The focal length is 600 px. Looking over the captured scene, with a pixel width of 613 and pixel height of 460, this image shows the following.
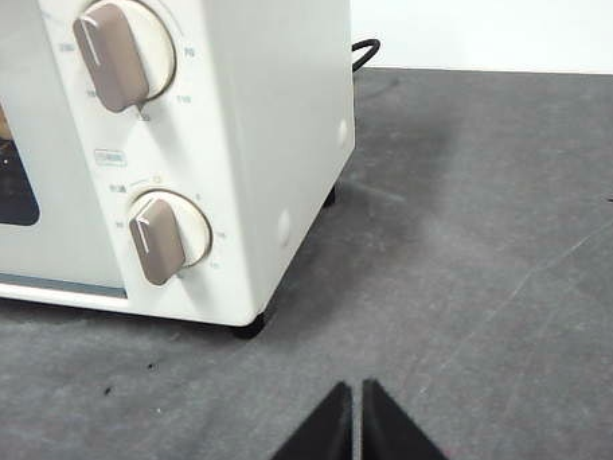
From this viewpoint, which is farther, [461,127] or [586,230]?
[461,127]

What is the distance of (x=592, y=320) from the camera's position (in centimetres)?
31.2

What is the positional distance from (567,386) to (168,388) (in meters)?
0.19

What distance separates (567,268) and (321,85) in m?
0.18

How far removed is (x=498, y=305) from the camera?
0.33m

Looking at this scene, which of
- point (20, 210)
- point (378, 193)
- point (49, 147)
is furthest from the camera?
point (378, 193)

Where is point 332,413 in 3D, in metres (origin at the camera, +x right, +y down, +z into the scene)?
(0.004, 0.032, 0.103)

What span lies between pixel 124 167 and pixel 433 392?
0.557ft

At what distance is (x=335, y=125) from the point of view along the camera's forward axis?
0.38 metres

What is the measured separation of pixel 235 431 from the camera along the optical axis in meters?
0.27

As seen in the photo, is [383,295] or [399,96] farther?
[399,96]

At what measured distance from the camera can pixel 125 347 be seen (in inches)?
12.76

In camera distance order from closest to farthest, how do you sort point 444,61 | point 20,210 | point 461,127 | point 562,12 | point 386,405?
point 386,405
point 20,210
point 461,127
point 562,12
point 444,61

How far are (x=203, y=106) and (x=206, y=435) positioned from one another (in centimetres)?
14.2

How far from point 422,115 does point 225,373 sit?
1.199 ft

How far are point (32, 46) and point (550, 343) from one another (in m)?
0.27

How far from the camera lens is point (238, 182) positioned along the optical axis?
24.9 centimetres

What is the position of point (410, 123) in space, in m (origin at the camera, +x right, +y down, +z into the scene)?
(0.097, -0.100, 0.565)

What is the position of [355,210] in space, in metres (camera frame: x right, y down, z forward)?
(0.035, -0.014, 0.432)

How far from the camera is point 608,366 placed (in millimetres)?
283

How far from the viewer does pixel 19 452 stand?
0.886ft

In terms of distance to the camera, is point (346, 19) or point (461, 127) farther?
point (461, 127)

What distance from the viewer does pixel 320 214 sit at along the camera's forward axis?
430 millimetres
